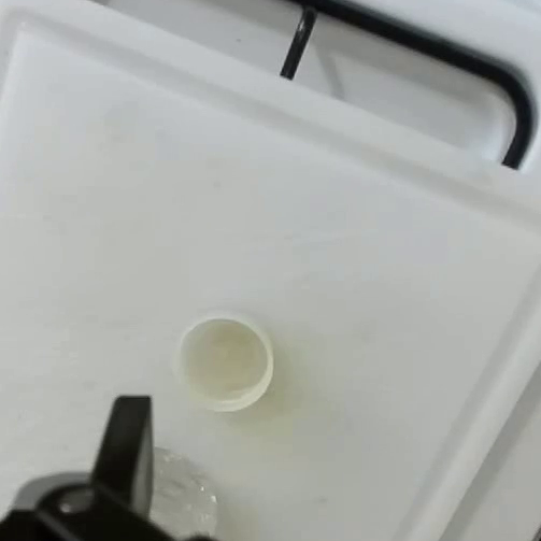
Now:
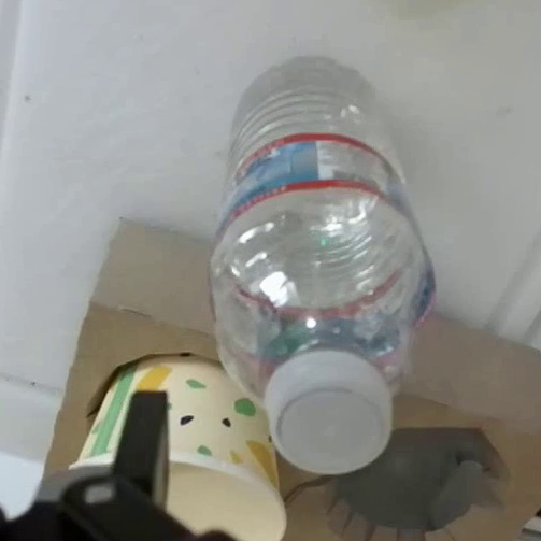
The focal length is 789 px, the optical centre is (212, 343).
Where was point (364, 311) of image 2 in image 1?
out of view
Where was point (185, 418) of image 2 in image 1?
out of view
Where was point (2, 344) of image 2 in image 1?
out of view
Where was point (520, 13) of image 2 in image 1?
[327, 430]
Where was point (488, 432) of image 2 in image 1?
out of view
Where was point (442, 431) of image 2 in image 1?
out of view
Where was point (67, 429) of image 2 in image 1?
out of view
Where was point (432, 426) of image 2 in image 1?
out of view
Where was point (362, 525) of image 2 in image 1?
out of view
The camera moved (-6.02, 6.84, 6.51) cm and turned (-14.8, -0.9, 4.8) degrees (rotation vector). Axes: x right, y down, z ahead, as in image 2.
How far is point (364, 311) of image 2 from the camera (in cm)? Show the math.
In image 1: out of view, so can't triangulate
Estimated depth ≈ 19.0 cm
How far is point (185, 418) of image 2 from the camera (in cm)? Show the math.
In image 1: out of view, so can't triangulate
Estimated depth ≈ 29.4 cm
